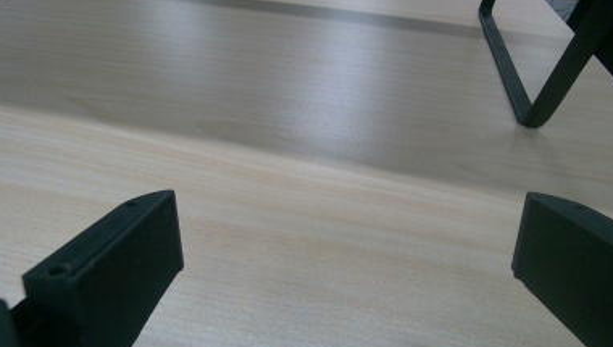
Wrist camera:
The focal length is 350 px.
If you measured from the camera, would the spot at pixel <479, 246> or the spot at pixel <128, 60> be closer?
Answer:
The spot at pixel <479, 246>.
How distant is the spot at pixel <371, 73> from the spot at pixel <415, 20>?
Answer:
About 6.2 in.
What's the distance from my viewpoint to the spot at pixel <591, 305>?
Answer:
About 2.8 in.
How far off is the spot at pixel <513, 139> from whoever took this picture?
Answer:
About 10.8 in.
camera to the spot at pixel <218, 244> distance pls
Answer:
About 7.7 in.
